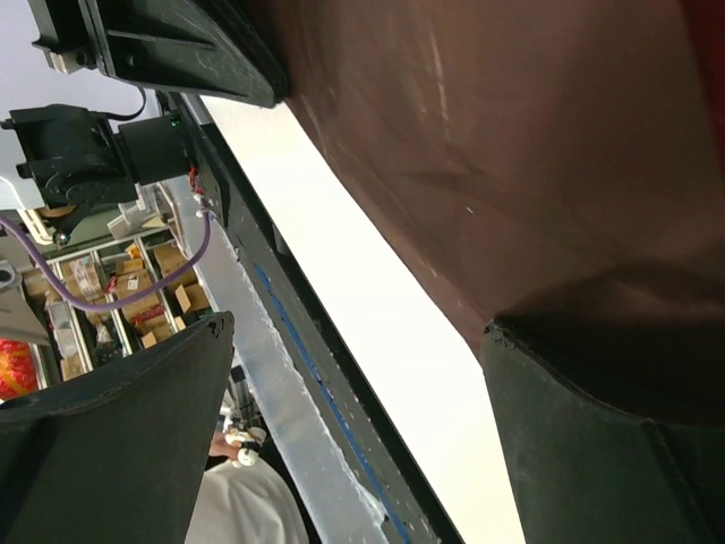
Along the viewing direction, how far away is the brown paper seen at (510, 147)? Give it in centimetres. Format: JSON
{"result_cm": 11.4}

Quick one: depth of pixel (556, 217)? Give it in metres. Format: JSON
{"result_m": 0.109}

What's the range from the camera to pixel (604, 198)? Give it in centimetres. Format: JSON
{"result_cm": 9.7}

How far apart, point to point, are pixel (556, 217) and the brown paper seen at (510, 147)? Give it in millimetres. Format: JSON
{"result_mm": 22}

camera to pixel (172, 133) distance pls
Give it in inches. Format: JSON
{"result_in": 17.4}

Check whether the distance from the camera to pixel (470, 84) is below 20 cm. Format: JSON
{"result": true}

